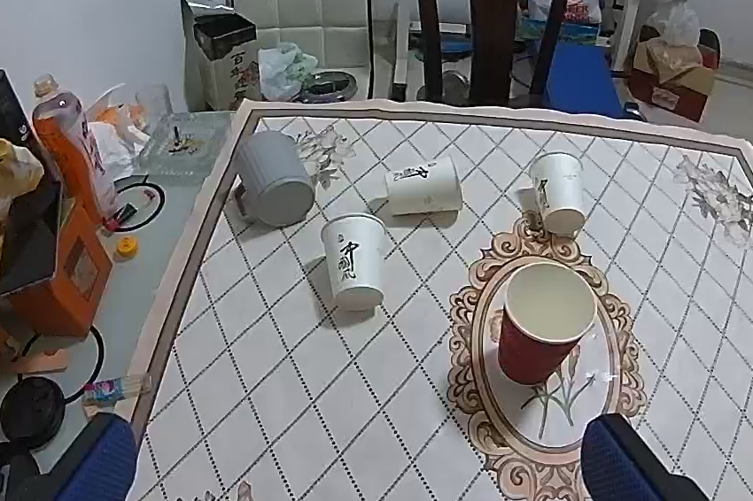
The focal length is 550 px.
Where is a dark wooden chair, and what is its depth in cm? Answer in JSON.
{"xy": [493, 3], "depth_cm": 124.7}
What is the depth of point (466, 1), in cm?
238.4
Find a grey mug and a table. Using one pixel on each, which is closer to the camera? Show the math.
Grey mug: at (274, 178), depth ≈ 63.4 cm
Table: at (352, 454), depth ≈ 48.4 cm
Depths: 48.4 < 63.4
Closer: table
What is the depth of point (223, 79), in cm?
121.0
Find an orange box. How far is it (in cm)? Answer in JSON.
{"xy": [59, 277], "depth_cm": 52.6}
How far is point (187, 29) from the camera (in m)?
1.181
